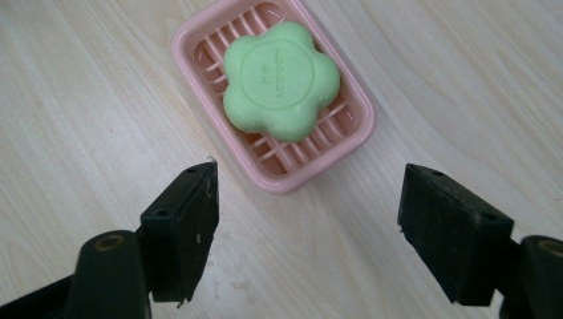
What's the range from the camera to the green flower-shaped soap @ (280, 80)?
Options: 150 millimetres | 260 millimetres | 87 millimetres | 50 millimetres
150 millimetres
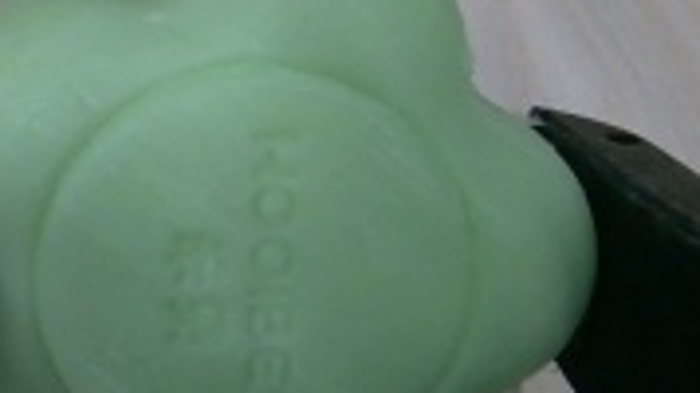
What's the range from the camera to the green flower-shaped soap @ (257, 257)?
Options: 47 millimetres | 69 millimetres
69 millimetres
